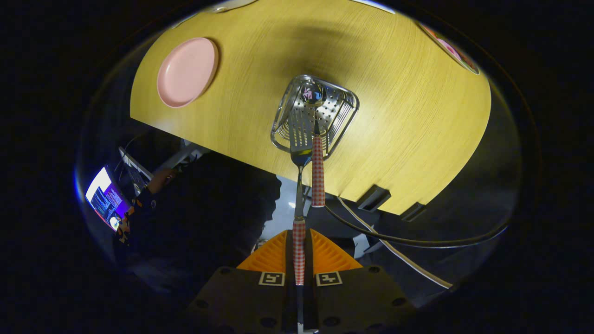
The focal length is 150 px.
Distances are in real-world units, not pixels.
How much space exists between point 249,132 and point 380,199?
1.089 ft

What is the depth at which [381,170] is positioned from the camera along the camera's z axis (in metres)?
0.284

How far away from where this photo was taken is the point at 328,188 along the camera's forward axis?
336mm

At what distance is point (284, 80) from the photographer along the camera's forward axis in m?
0.203

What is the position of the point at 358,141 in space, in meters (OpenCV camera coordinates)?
(0.103, -0.065, 0.256)

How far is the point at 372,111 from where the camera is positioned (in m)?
0.213

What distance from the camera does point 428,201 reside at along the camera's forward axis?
31.6cm

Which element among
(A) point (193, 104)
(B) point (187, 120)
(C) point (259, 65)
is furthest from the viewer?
(B) point (187, 120)

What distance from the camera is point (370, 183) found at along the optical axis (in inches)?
12.17

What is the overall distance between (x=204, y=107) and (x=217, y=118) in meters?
0.046

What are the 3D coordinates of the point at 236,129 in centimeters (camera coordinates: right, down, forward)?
(-12.9, -10.2, 27.7)

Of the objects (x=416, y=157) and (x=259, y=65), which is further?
(x=416, y=157)

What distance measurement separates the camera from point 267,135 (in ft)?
0.908

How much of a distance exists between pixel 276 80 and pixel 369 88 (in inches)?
5.95

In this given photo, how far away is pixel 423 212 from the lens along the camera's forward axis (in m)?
0.344

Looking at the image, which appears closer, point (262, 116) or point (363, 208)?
point (262, 116)

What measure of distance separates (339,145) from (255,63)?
231mm

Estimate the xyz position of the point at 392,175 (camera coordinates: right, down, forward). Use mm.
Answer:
(197, 6, 287)

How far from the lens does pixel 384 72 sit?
16.1 centimetres

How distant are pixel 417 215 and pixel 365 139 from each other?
0.319 meters

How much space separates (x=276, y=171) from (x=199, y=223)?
0.243 metres

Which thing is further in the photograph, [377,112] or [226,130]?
[226,130]

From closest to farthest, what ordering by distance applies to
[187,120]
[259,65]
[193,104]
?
1. [259,65]
2. [193,104]
3. [187,120]
